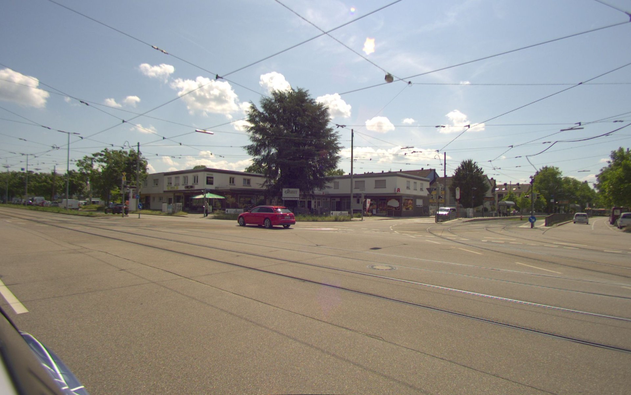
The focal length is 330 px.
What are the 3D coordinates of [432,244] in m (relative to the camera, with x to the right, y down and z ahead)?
(5.03, 1.93, 13.47)

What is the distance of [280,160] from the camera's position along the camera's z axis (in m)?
43.3

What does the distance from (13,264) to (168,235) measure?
823cm

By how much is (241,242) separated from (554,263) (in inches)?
427

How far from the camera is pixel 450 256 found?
10486 millimetres

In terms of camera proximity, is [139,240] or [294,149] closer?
[139,240]

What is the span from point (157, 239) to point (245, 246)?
491 centimetres

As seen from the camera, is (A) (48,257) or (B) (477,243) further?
(B) (477,243)

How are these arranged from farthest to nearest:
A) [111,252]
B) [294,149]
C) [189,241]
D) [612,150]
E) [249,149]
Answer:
[249,149], [294,149], [612,150], [189,241], [111,252]

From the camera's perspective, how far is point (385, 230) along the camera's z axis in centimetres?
2263

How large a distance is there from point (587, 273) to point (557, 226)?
101 feet

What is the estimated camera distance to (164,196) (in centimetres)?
6403

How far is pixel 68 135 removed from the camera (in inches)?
1670

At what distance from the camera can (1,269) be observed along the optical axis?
7230mm

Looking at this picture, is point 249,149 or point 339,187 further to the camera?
point 339,187

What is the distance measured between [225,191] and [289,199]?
38.2ft

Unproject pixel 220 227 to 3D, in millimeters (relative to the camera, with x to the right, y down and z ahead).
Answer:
(-6219, 2089, 22681)

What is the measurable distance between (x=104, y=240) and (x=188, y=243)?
382 cm

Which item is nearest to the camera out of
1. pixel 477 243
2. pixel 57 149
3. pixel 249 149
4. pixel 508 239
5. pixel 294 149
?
pixel 477 243

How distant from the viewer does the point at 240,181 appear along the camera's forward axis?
5697 centimetres

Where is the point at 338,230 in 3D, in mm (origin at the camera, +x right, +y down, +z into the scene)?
(1823, 2196, 21806)

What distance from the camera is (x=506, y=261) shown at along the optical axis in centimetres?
966

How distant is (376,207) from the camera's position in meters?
58.1
